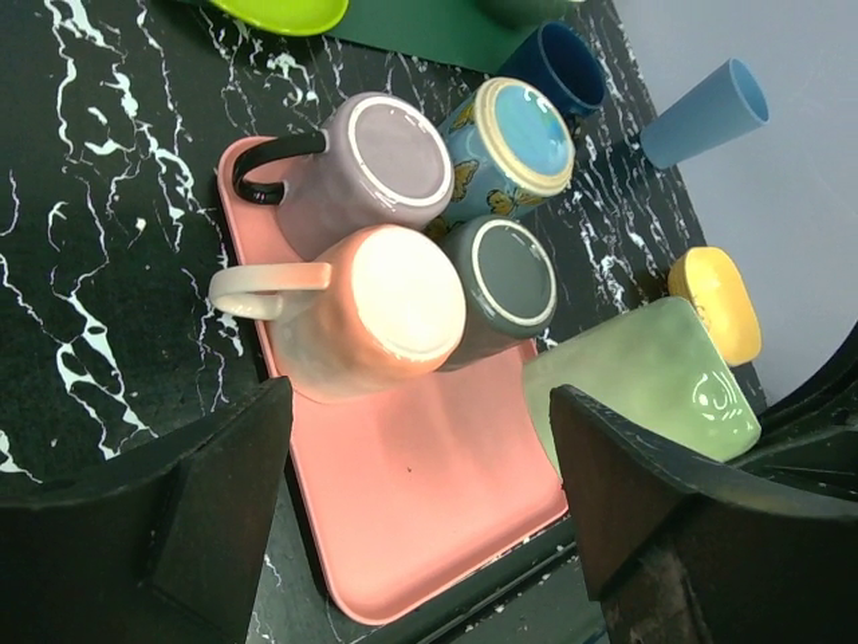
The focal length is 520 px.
Scanning this photo from bottom to top, which do you reach first, the pink mug located at (377, 167) or the peach mug located at (365, 318)?
1: the pink mug 2: the peach mug
2: the peach mug
If y increases upward from the bottom of the image, is the y of the peach mug located at (365, 318) minus the y of the pink mug located at (377, 167) negative or positive?
1: positive 2: negative
2: negative
